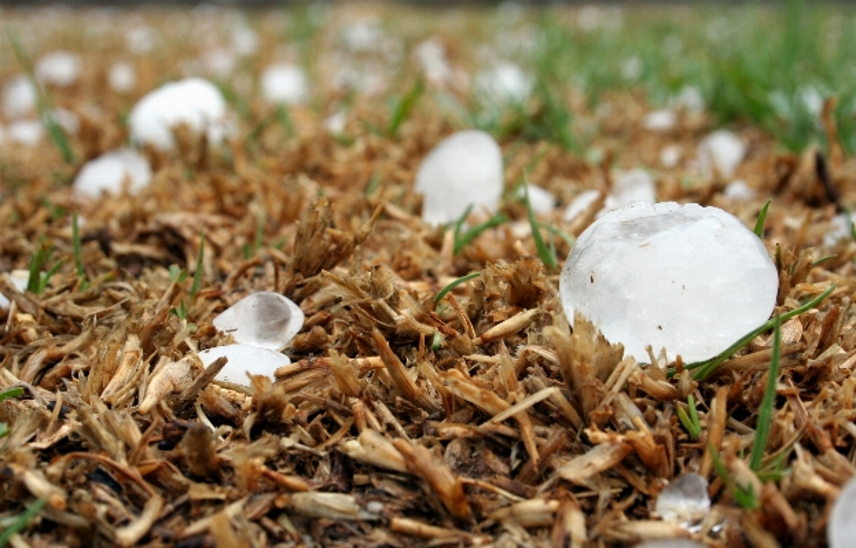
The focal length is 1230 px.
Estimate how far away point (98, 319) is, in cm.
27.5
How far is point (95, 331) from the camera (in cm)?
26.9
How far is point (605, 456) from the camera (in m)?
0.22
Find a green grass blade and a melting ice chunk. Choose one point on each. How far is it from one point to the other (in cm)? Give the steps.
Green grass blade: at (767, 400), depth ≈ 21.2 cm
Melting ice chunk: at (669, 279), depth ≈ 22.8 cm
Offset across the image ≈ 2.5 cm
Depth offset = 22.8 − 21.2 = 1.6 cm
Total distance = √(offset across the image² + depth offset²) = √(2.5² + 1.6²) = 3.0 cm
